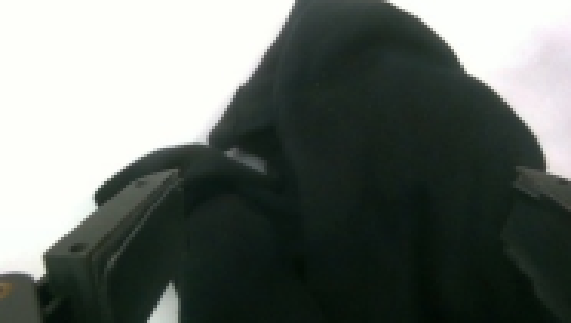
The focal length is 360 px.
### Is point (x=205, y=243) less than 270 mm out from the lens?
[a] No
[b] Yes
[b] Yes

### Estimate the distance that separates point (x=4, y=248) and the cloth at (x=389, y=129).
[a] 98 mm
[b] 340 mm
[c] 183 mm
[c] 183 mm

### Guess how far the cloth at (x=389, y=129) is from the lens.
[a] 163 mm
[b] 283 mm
[a] 163 mm

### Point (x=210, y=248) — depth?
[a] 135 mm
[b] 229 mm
[a] 135 mm

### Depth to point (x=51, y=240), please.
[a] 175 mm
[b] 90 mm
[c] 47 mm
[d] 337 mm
[a] 175 mm

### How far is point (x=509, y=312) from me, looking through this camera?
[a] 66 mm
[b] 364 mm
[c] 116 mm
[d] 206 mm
[c] 116 mm

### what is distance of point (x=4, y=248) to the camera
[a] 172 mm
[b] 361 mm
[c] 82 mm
[a] 172 mm

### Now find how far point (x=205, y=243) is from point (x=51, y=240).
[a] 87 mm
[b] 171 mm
[a] 87 mm

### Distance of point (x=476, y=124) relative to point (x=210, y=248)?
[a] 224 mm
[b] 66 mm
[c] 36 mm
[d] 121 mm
[d] 121 mm

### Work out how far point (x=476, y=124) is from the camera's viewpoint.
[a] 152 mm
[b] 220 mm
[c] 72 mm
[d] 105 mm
[a] 152 mm

